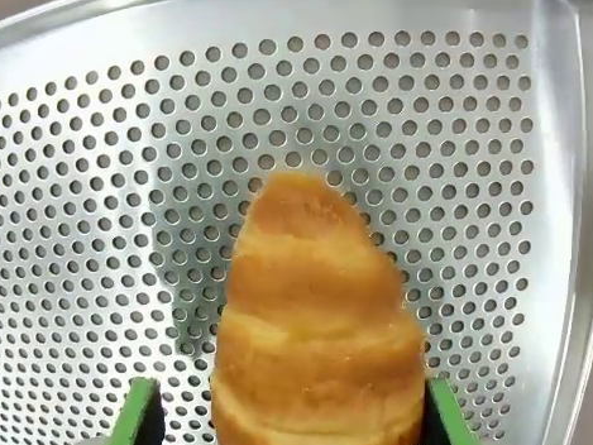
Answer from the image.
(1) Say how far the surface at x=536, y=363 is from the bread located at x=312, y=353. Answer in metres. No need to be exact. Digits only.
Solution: 0.11
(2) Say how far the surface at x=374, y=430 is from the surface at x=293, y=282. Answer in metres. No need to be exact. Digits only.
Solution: 0.05
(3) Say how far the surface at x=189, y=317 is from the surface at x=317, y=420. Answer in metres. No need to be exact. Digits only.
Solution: 0.07
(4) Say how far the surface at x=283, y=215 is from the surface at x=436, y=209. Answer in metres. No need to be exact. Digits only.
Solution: 0.06
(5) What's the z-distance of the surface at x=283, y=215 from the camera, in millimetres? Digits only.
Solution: 117
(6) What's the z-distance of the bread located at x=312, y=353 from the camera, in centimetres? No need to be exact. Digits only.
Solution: 11
